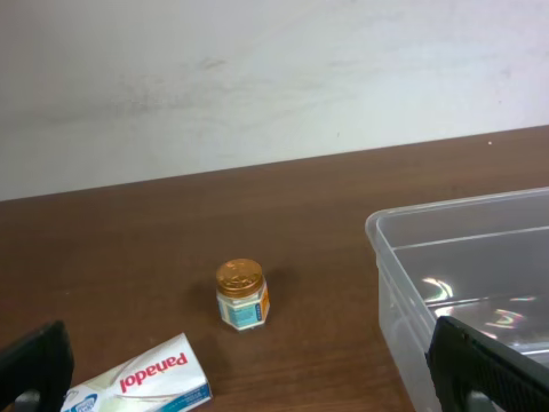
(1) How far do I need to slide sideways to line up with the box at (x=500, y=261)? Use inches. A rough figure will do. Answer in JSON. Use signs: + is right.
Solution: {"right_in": 8}
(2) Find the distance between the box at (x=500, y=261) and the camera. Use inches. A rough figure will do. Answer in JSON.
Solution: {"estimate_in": 12}
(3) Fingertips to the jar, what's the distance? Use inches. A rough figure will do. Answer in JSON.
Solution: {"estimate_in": 9}
